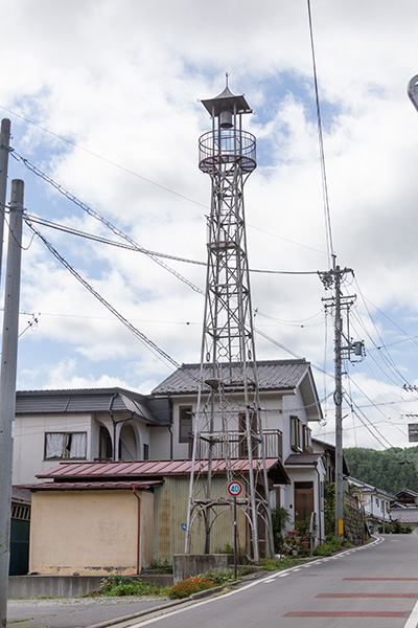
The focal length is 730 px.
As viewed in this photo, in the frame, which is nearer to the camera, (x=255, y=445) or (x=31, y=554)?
(x=31, y=554)

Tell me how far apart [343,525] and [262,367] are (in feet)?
26.9

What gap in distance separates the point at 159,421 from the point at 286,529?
760cm

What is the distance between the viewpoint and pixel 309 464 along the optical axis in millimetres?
31125

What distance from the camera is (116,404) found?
31266 millimetres

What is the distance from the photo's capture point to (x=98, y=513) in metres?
22.3

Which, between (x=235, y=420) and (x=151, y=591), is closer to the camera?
(x=151, y=591)

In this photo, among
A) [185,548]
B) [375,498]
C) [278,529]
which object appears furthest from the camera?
[375,498]

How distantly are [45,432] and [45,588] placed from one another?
1226 centimetres

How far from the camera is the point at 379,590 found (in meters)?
14.3

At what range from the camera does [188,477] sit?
23.6 meters

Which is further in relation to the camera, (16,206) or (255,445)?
(255,445)

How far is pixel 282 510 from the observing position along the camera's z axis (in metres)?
27.6

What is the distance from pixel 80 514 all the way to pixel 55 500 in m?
1.00

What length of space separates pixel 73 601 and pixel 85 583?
264cm

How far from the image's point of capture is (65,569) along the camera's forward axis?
22031 mm

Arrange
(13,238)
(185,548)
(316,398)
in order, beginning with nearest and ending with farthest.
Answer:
(13,238) < (185,548) < (316,398)

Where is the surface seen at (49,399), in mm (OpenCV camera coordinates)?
(-7075, 3781, 32531)

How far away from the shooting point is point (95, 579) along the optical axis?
1970cm

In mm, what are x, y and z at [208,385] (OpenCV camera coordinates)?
(-17, 2332, 23875)

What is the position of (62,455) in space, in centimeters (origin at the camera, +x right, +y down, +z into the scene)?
(-624, 602, 3114)

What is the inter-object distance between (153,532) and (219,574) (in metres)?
5.22

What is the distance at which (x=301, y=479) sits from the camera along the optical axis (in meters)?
31.9
